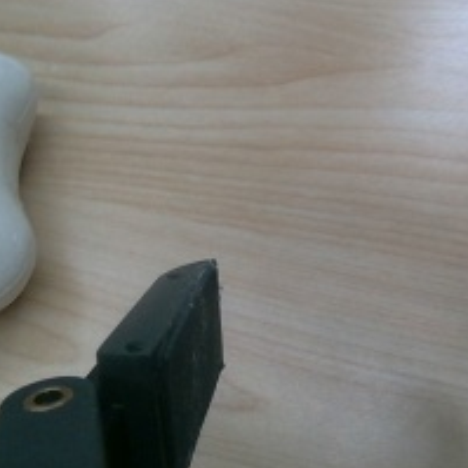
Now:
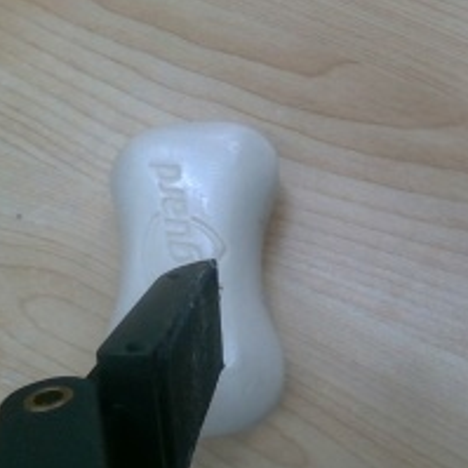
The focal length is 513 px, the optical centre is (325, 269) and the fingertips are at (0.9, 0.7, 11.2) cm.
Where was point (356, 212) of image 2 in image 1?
[130, 131]
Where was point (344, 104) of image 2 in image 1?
[119, 54]
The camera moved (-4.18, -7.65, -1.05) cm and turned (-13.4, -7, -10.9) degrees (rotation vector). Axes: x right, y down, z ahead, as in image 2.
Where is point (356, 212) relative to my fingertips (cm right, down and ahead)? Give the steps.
Match in image 1: (130, 131)
Lens distortion: small
Corrected for the turn = (130, 131) rotated by (13.4, 7, 10.9) degrees = (225, -33)
Shift in y = -33 - 212 = -245 px
Pixels from centre = -33 - 269 = -302 px
Depth = (focal length × move down - pixels from centre × move ahead) / shift = (513 × (-7.65) - (-302) × (-1.05)) / (-245) = (-3924.45 - 317.1) / (-245) = -4241.55 / (-245) = 17.3 cm
Right of the camera = (x - centre x) × depth / focal length = (356 - 325) × 17.3 / 513 = 1.0 cm
Down from the camera = (y - centre y) × depth / focal length = (212 - 269) × 17.3 / 513 = -1.9 cm
Offset = (right, down, depth) - fingertips = (1.0, -1.9, 17.3) - (0.9, 0.7, 11.2) = (0.1, -2.6, 6.1) cm
Between the fingers? no
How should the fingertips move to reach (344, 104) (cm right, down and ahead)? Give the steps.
Match in image 1: (119, 54)
Lens distortion: small
Corrected for the turn = (119, 54) rotated by (13.4, 7, 10.9) degrees = (225, -128)
Shift in y = -128 - 104 = -232 px
Pixels from centre = -128 - 269 = -397 px
Depth = (focal length × move down - pixels from centre × move ahead) / shift = (513 × (-7.65) - (-397) × (-1.05)) / (-232) = (-3924.45 - 416.85) / (-232) = -4341.3 / (-232) = 18.7 cm
Right of the camera = (x - centre x) × depth / focal length = (344 - 325) × 18.7 / 513 = 0.7 cm
Down from the camera = (y - centre y) × depth / focal length = (104 - 269) × 18.7 / 513 = -6.0 cm
Offset = (right, down, depth) - fingertips = (0.7, -6.0, 18.7) - (0.9, 0.7, 11.2) = (-0.2, -6.7, 7.5) cm
Between the fingers? no
